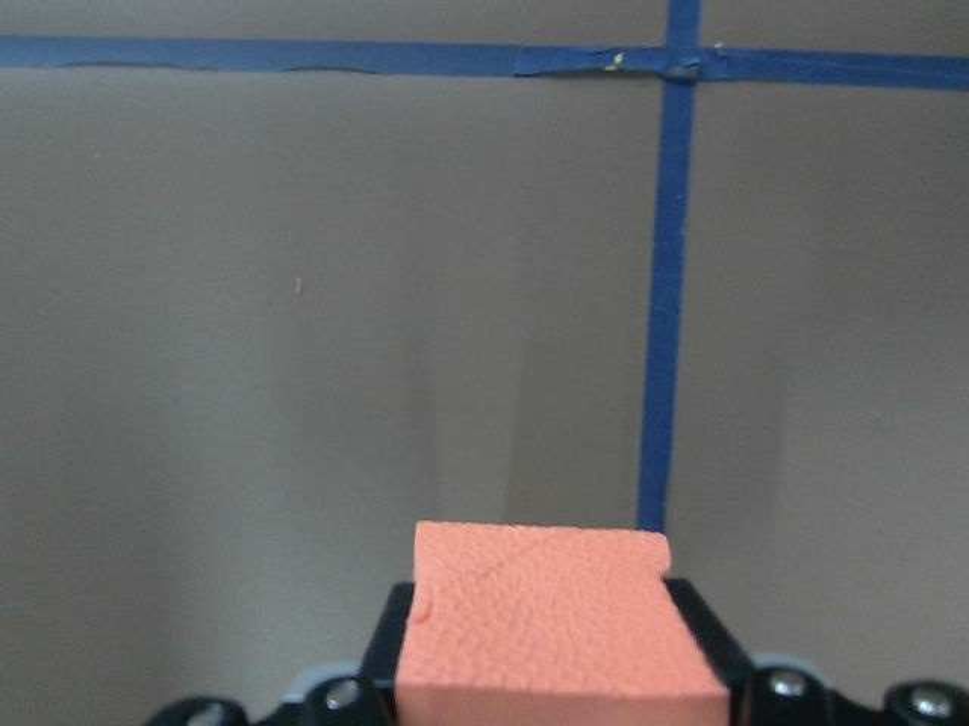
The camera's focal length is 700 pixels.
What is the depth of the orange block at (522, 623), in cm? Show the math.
True size ≈ 4.9 cm
Endpoints: (408, 623), (683, 623)
Size in pixels = 683 - 408 = 275 px
Depth = focal length · true size / size in pixels = 700 · 4.9 / 275 = 12.5 cm
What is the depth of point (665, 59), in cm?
21.4
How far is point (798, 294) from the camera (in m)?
0.220
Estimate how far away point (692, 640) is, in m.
0.121
